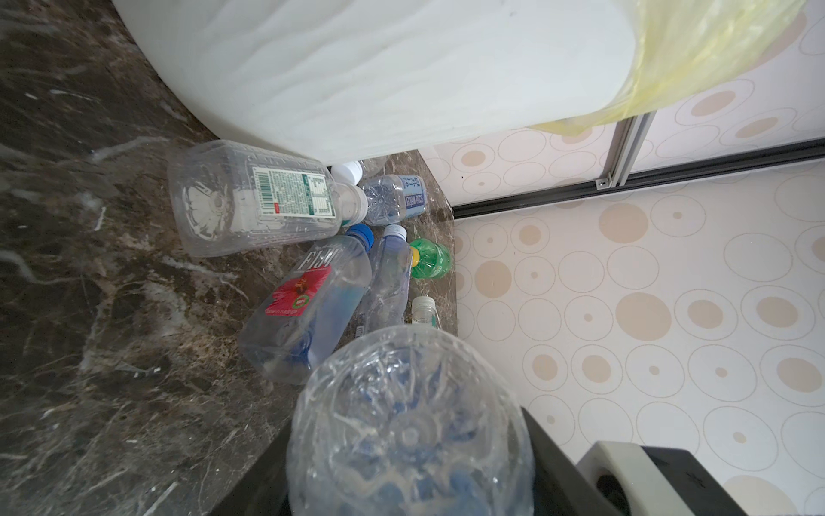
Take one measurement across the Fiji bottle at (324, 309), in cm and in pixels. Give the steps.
Actual span ≈ 6.1 cm
Edges: (287, 276), (345, 328)
Span in the image = √((345 − 287)² + (328 − 276)²) = 78 px
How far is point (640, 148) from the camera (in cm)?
65.9
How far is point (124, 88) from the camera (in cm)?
16.0
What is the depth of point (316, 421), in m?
0.070
